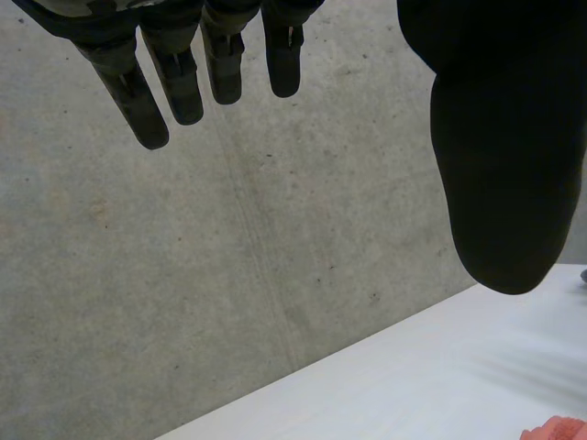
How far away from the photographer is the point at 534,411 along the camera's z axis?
1.319ft

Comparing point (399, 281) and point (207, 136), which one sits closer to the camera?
point (207, 136)

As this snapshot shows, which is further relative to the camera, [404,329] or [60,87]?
[404,329]

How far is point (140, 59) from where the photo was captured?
648mm

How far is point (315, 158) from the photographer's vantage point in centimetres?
75.9

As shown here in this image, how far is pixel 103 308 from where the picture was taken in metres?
0.61

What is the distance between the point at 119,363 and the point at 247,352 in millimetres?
221

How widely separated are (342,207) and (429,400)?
0.41 metres

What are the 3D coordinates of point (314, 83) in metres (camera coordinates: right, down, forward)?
(0.042, -0.299, 0.769)

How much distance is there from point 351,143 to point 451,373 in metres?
0.49

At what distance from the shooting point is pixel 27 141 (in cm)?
58.6

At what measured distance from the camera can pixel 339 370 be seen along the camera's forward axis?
0.65m

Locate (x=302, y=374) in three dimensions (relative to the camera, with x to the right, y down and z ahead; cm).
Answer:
(1.5, 29.0, 68.6)

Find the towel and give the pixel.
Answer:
(559, 429)

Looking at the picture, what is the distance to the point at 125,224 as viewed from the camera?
628mm

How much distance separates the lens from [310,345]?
2.385 feet

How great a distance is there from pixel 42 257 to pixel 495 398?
2.279ft

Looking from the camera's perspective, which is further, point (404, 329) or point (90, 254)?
point (404, 329)
